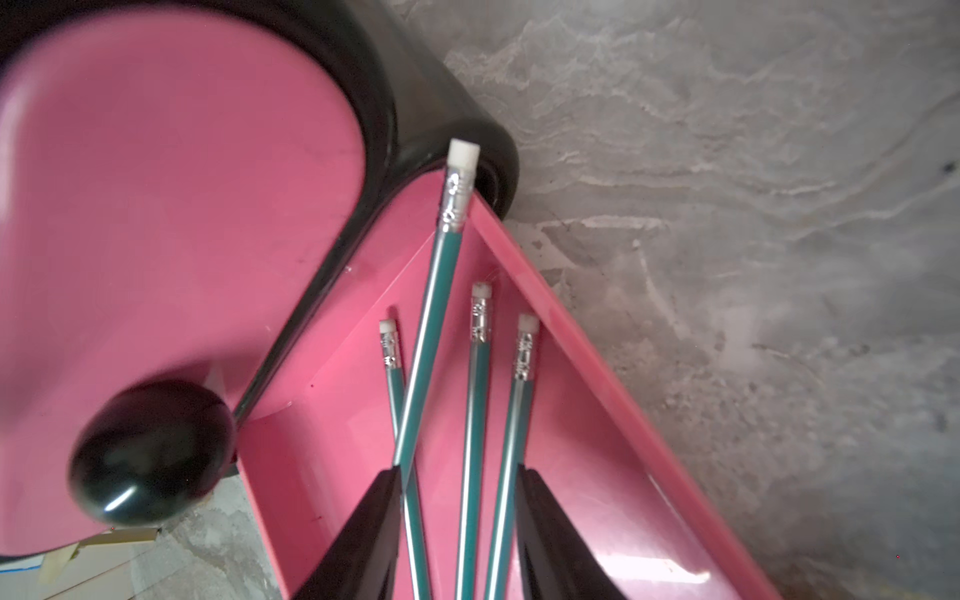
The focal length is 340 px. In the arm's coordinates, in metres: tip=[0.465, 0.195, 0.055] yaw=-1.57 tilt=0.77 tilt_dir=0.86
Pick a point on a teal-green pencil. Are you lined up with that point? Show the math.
Teal-green pencil: at (388, 326)
Where the gripper would land if lowered vertically: (502, 458)
Gap right in the image ≈ -0.052 m
Gap up in the image ≈ 0.039 m
Image right, in the arm's axes = (cos(yaw), sin(yaw)) = (cos(-1.57), sin(-1.57)) = (0.001, -1.000)
Image up, in the arm's axes = (-sin(yaw), cos(yaw)) = (1.000, 0.001)
Move = gap right × image right + gap up × image up = -0.052 × (0.001, -1.000) + 0.039 × (1.000, 0.001) = (0.039, 0.052) m
Goal = tip + move = (0.465, 0.195) + (0.039, 0.052) = (0.504, 0.247) m
Distance to move = √(0.039² + 0.052²) = 0.065 m
Lined up (within 0.02 m)? 0.065 ≥ 0.02, so no
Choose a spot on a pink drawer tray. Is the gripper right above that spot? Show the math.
Pink drawer tray: at (315, 451)
Where the gripper would land if lowered vertically: (502, 458)
Gap right in the image ≈ -0.106 m
Gap up in the image ≈ -0.023 m (measured in the arm's xy plane; from this camera angle, the point appears above the landing spot)
Image right, in the arm's axes = (cos(yaw), sin(yaw)) = (cos(-1.57), sin(-1.57)) = (0.001, -1.000)
Image up, in the arm's axes = (-sin(yaw), cos(yaw)) = (1.000, 0.001)
Move = gap right × image right + gap up × image up = -0.106 × (0.001, -1.000) + (-0.023) × (1.000, 0.001) = (-0.023, 0.106) m
Goal = tip + move = (0.465, 0.195) + (-0.023, 0.106) = (0.442, 0.301) m
Distance to move = √((-0.023)² + 0.106²) = 0.108 m
Lined up (within 0.02 m)? 0.108 ≥ 0.02, so no
